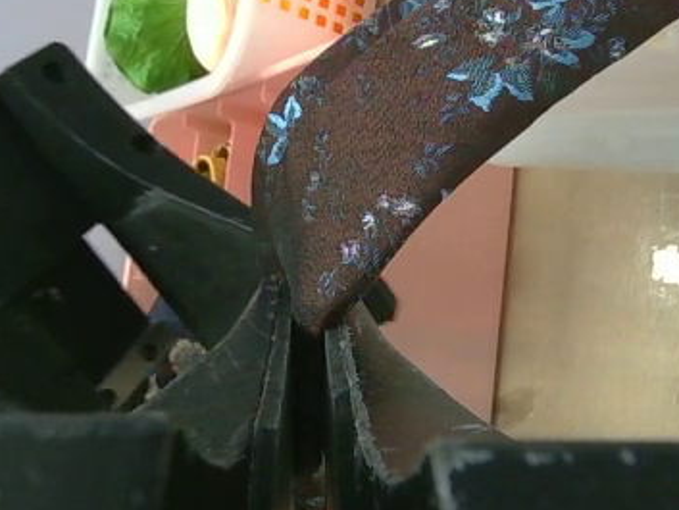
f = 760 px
Pixel 20,335 is at a depth of 7.4 inches.
Pixel 408,351 is at a depth of 11.9 inches.
Pixel 512,316 is at a depth of 13.3 inches.
